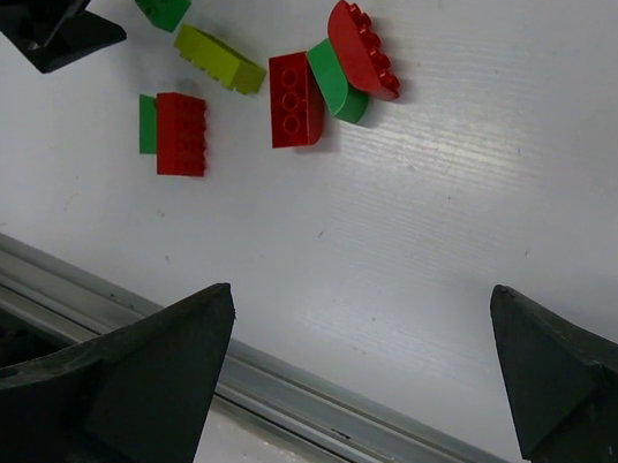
If the yellow-green lego at x=197, y=45 were nudged slightly leftward in the image, would it get farther sideways from the red lego at x=366, y=67?
yes
If the yellow-green lego at x=197, y=45 were pushed a little toward the right edge of the frame, would it get farther from the centre?
no
